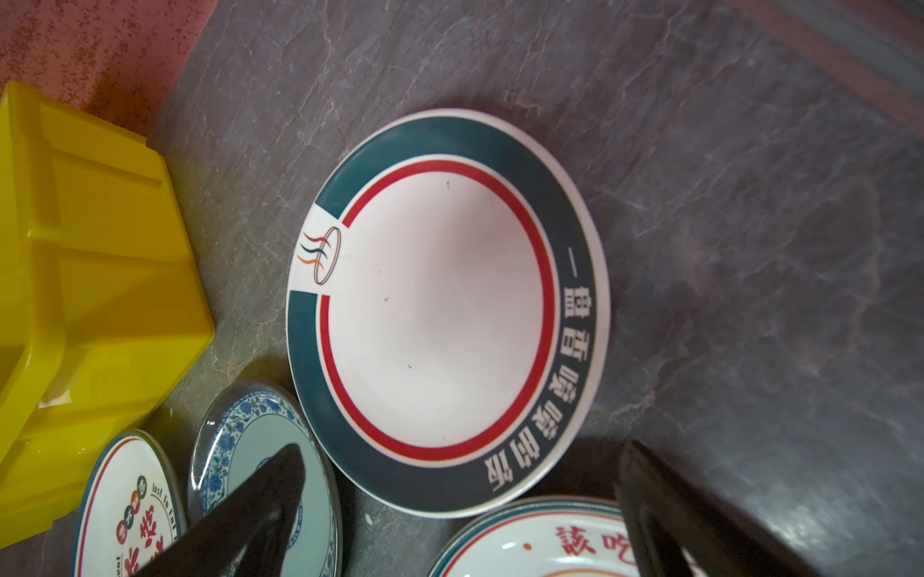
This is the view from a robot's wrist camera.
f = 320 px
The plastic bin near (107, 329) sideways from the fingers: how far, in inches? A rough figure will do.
9 in to the left
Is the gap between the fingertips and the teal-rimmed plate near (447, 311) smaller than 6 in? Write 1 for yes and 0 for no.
1
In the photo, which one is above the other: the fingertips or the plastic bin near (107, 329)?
the plastic bin near (107, 329)
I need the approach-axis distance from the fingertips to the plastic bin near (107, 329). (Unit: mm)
112 mm
